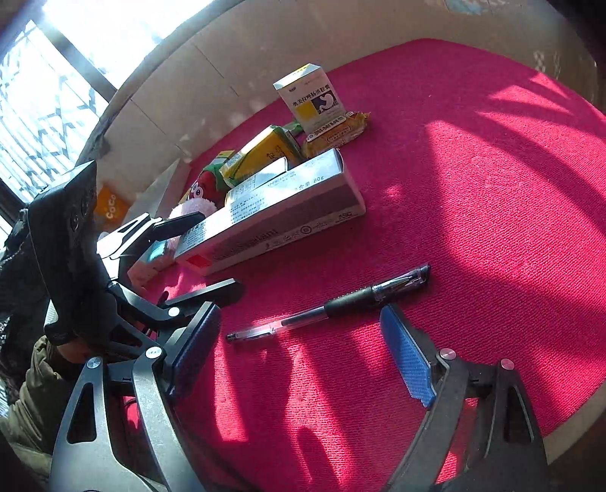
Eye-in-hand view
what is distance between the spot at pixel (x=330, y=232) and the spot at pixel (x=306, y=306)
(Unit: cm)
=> 5.8 centimeters
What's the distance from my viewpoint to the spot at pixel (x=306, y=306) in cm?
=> 14.9 centimeters
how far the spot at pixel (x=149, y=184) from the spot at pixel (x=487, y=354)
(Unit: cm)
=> 74.1 centimeters
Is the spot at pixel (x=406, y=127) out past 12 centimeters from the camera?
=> Yep
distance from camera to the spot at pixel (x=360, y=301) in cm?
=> 12.3 centimeters
